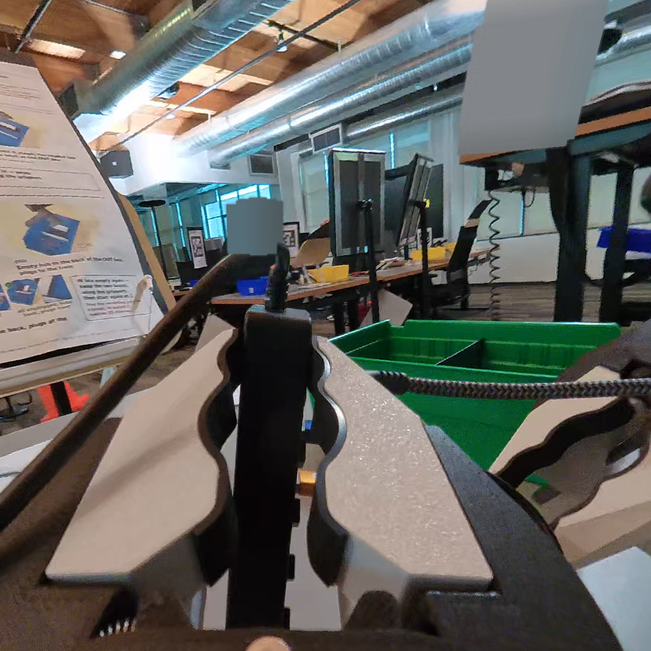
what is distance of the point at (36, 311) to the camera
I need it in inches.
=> 15.5 inches
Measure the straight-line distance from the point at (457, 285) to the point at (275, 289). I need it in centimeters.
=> 415.8 centimeters
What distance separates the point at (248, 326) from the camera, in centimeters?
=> 12.5 centimeters
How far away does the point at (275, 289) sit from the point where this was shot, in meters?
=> 0.134 meters
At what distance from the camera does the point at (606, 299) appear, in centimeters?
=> 249.7 centimeters
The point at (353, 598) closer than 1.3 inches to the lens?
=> no
